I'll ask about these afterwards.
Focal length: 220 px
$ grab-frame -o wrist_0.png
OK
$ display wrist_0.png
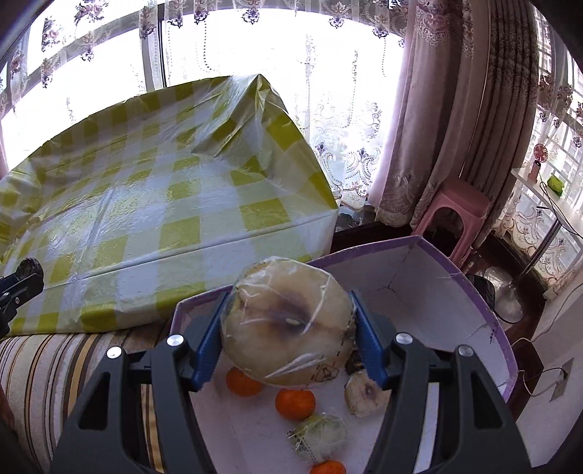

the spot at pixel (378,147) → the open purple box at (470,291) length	94.4 cm
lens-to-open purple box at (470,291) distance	20.5 cm
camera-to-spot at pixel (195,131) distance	46.9 cm
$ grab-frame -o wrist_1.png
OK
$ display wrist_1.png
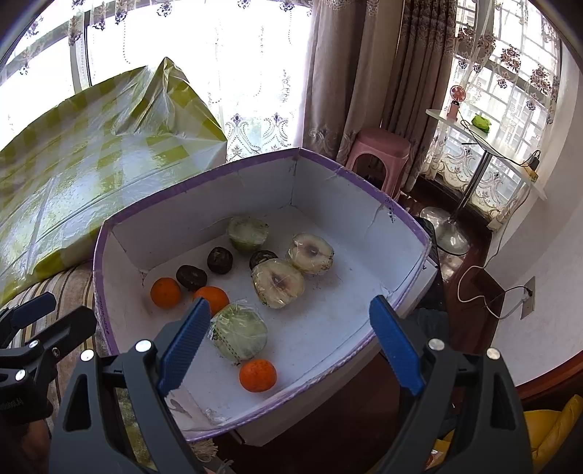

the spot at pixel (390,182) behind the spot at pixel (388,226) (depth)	78.5 cm
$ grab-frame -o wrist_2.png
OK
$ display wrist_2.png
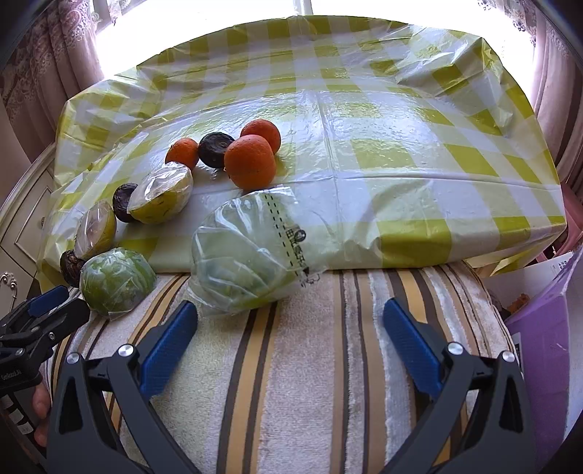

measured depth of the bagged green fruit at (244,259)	10.3 cm
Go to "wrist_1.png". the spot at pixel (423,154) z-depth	119.9 cm
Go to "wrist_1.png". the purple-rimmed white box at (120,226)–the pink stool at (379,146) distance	109.5 cm
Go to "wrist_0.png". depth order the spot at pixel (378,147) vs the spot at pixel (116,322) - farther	the spot at pixel (378,147)
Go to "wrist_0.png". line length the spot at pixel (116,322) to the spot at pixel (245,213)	21.4 cm
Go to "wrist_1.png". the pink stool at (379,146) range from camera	98.0 cm
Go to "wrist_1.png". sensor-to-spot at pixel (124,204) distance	22.6 cm
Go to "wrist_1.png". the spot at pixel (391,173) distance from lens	101.6 cm
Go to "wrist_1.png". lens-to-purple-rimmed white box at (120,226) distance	21.3 cm
